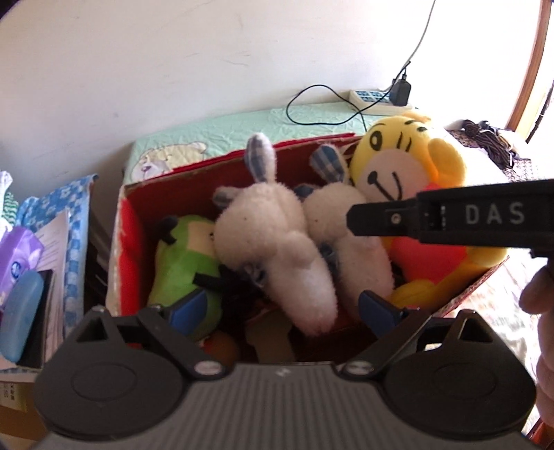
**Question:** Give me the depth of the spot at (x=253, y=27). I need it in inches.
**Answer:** Approximately 16.2in.

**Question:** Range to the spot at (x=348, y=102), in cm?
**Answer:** Approximately 61.1cm.

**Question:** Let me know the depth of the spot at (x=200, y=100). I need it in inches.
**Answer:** Approximately 19.7in.

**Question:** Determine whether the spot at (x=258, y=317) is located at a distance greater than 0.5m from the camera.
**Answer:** No.

